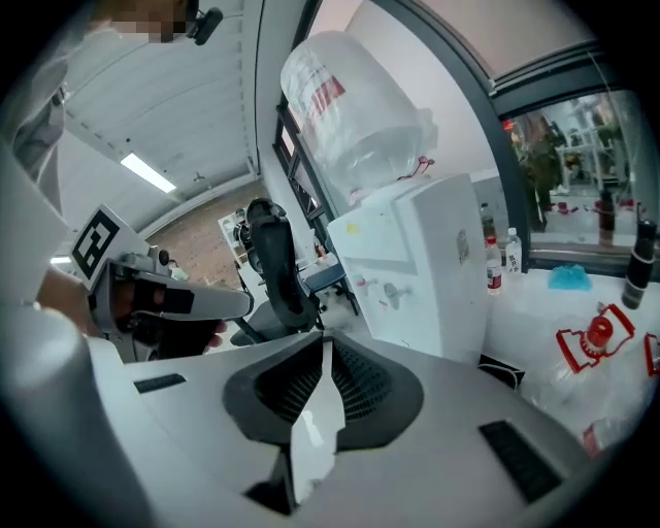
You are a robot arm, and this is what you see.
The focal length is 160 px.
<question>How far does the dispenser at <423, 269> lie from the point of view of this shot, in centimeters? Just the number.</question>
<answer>21.6</answer>
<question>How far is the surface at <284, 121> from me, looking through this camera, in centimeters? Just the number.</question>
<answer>157.6</answer>
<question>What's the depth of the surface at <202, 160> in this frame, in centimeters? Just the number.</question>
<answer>204.2</answer>
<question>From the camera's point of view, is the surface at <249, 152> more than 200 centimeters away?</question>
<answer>yes</answer>
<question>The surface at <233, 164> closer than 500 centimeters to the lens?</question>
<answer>yes</answer>
